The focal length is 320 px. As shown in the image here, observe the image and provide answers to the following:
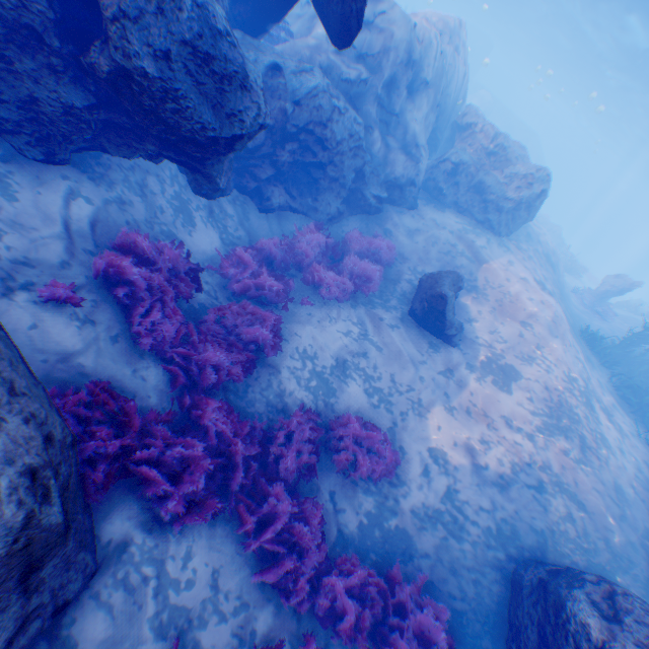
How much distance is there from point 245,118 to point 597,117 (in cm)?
6059

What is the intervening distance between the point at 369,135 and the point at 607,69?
3601cm

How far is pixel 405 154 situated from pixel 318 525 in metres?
11.7

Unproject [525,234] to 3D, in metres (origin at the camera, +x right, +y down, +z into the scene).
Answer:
(9.82, -4.38, 15.84)

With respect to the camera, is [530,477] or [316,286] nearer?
[530,477]

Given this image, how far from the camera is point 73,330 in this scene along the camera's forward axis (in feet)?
14.3

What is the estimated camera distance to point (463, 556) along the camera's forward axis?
6070 mm

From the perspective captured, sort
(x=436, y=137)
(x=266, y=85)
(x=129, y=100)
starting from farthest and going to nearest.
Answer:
(x=436, y=137)
(x=266, y=85)
(x=129, y=100)

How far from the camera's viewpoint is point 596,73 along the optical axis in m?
32.7

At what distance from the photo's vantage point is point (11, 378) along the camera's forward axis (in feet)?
7.63

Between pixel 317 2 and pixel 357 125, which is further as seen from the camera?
pixel 357 125

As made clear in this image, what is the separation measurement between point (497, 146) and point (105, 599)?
17.8 m

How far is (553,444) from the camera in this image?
789cm

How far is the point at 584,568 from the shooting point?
6.29m

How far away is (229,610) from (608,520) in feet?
26.3

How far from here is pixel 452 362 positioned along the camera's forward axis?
8859 mm

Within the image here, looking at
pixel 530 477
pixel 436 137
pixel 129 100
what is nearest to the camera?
pixel 129 100

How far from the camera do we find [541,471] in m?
7.36

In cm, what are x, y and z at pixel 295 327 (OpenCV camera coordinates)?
(-71, 6, 792)

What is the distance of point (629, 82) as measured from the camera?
95.2 feet

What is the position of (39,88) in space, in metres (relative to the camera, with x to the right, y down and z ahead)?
(-3.98, -3.28, 4.52)

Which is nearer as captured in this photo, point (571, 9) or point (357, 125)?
point (357, 125)

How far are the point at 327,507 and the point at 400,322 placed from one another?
5299 mm
